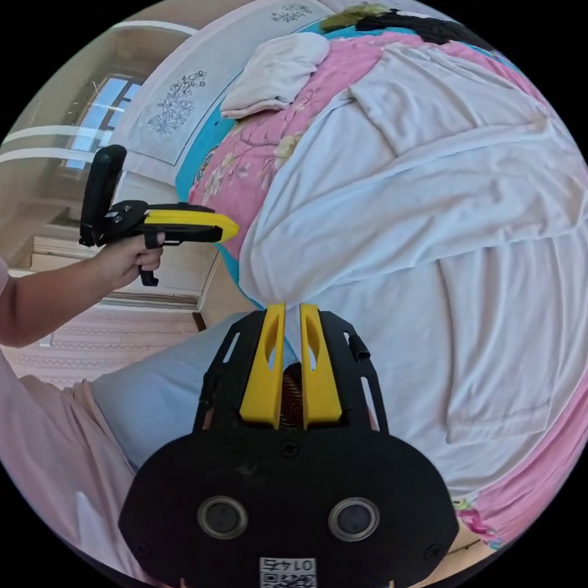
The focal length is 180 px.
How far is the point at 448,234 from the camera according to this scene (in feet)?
0.387

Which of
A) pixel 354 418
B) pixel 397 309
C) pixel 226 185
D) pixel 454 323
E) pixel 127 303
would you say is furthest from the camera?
pixel 127 303

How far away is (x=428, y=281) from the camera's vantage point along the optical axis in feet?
0.422

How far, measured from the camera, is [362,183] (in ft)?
0.557

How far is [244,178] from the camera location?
1.072 feet

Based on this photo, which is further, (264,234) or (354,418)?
(264,234)

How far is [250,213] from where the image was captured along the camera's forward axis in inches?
11.95

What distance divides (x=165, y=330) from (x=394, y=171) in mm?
1611

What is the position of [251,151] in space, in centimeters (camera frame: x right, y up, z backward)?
(-9.0, 31.1, -32.4)

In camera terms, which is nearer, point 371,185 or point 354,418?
point 354,418

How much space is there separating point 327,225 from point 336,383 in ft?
0.552

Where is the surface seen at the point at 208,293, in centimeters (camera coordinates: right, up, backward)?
(-78.5, 1.5, -157.7)

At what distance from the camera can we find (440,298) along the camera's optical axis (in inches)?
4.78

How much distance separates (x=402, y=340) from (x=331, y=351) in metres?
0.096

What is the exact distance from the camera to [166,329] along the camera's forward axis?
1.234 meters

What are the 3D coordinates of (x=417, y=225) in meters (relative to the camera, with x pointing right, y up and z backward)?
(0.109, 0.061, -0.135)

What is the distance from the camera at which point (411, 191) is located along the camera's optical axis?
0.457 ft

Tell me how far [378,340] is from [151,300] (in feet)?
5.663

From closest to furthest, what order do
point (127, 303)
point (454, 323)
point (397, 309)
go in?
point (454, 323)
point (397, 309)
point (127, 303)

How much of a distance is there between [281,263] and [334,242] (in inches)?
3.04

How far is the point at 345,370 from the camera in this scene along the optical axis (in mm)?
72

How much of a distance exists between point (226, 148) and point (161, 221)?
394 millimetres

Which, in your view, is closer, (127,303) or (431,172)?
(431,172)
